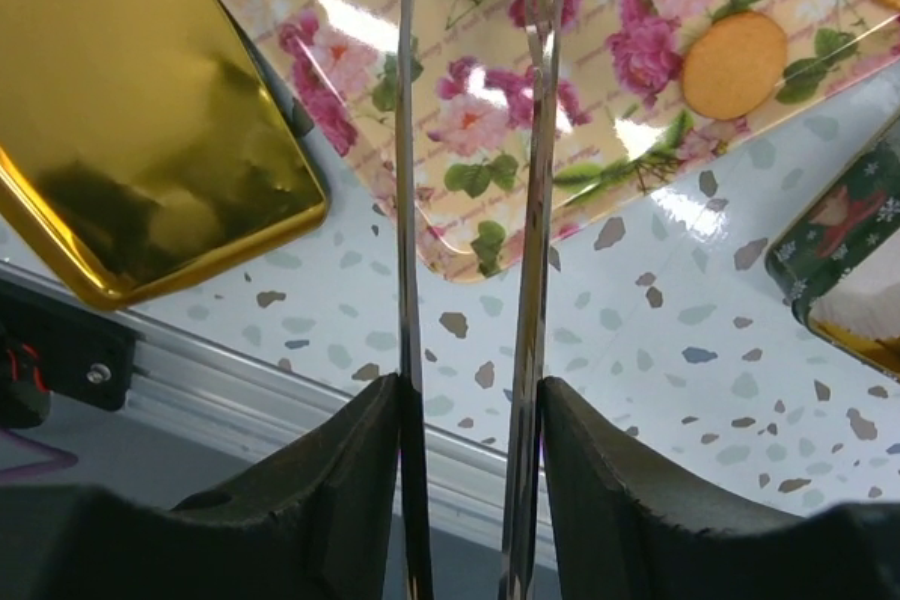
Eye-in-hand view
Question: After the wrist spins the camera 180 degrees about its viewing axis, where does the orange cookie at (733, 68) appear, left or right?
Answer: left

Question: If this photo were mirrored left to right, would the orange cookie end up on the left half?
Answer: yes

